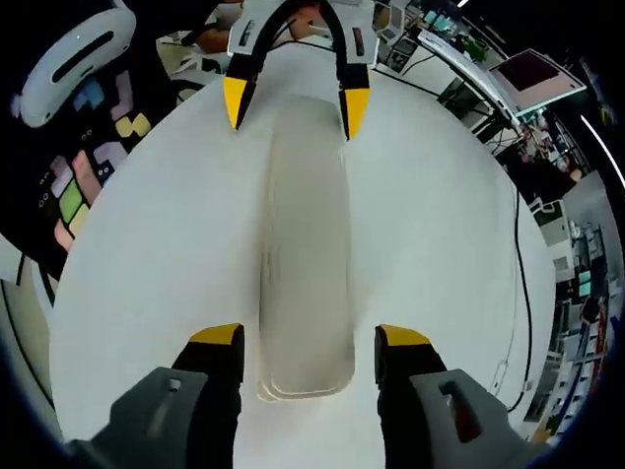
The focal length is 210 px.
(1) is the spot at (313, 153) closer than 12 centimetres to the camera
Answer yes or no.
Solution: no
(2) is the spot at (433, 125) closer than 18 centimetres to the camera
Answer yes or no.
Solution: no
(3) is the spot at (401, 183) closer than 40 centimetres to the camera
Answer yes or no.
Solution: yes
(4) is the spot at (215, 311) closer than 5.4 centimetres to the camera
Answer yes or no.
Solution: no
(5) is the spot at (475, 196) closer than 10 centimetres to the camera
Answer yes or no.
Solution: no
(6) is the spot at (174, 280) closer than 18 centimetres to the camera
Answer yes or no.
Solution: yes
